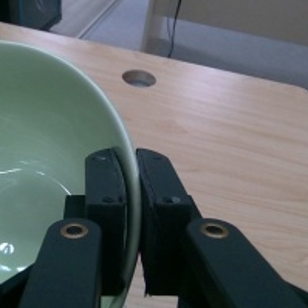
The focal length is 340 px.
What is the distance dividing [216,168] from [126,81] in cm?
19.0

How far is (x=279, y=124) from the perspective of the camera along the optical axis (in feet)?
1.527

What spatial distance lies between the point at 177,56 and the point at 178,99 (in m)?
1.707

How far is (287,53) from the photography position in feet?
7.870

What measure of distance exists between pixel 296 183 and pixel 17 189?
1.033 ft

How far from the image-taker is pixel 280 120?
18.70 inches

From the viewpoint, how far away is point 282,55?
235.9 cm

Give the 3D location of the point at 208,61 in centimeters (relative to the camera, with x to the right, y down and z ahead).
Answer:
(31.7, -56.2, 212.6)

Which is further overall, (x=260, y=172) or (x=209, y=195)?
(x=260, y=172)

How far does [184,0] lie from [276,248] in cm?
147.7

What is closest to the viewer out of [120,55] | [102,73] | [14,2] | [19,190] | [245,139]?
[19,190]

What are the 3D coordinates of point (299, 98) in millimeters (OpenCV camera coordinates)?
(206, -80, 527)

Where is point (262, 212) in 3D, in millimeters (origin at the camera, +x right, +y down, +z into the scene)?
(101, 56, 342)

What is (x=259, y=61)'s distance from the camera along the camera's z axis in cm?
223.7

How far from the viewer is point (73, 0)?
2522mm

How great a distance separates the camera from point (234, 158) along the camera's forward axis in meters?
0.396

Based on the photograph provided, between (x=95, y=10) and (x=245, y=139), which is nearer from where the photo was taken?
(x=245, y=139)

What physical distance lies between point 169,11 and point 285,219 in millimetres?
1464

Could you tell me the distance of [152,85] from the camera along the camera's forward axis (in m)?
0.483

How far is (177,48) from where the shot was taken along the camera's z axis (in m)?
2.181

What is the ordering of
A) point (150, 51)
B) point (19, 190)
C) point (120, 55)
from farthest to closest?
point (150, 51), point (120, 55), point (19, 190)

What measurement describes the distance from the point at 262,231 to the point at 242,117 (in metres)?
0.183

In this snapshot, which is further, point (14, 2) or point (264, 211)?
point (14, 2)
